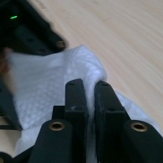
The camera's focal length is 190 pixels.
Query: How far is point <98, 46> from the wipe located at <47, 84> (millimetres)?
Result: 154
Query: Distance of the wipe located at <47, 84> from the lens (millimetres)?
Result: 111
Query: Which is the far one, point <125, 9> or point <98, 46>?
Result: point <125, 9>
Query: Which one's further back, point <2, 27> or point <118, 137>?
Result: point <2, 27>
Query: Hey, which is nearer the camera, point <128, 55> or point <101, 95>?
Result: point <101, 95>
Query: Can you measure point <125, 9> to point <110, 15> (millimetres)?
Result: 33
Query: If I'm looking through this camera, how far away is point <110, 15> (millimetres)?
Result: 296
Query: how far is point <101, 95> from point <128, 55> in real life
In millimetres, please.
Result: 172
